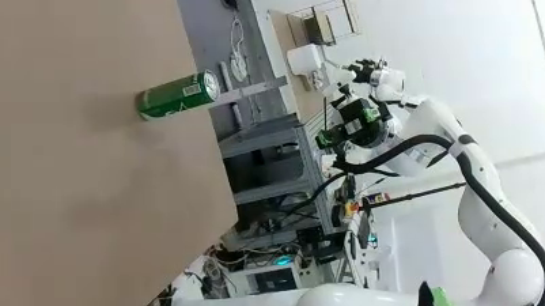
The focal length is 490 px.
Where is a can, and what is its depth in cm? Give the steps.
Position in the image: (180, 95)
Endpoints: (174, 80), (181, 112)
Size in the image = √((181 − 174)² + (112 − 80)²) = 33 px
Real size ≈ 5.3 cm
Distance = focal length × real size ÷ size in the image = 490 × 5.3 ÷ 33 = 78.7 cm
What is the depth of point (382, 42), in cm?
407.7
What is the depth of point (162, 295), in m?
0.96
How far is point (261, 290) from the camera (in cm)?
312.1
